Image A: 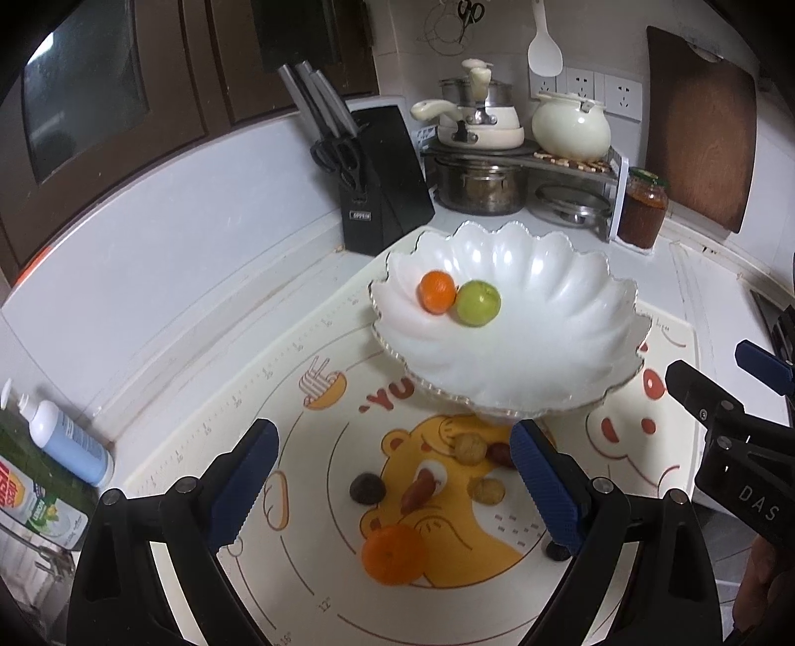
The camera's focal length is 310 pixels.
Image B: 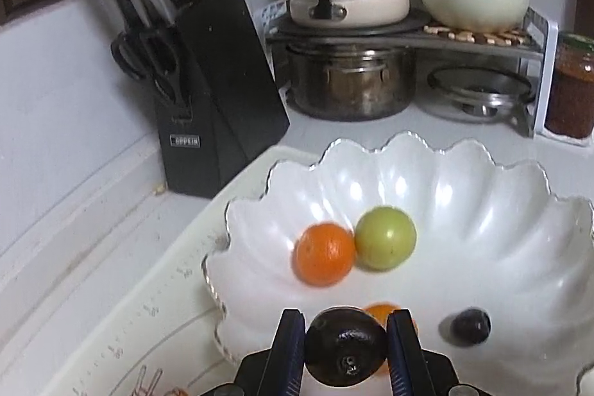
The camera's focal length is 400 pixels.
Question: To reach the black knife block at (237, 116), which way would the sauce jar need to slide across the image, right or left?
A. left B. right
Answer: A

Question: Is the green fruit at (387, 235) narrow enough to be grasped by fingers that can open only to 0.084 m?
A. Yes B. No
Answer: A

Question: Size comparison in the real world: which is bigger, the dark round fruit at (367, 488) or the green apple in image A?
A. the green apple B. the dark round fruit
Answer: A

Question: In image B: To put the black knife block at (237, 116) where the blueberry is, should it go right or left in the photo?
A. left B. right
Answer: B

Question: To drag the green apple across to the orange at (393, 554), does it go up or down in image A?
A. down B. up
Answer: A

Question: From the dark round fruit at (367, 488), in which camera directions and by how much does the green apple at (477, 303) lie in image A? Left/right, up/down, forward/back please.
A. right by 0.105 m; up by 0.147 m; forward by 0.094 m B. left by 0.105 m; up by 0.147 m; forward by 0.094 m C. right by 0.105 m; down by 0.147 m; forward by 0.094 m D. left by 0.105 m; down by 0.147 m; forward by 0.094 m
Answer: A

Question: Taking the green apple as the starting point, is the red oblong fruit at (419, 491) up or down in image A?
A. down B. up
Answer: A

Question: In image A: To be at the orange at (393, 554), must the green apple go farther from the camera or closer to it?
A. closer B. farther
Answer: A

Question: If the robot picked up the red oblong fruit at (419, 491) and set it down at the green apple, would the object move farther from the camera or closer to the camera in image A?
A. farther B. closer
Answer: A

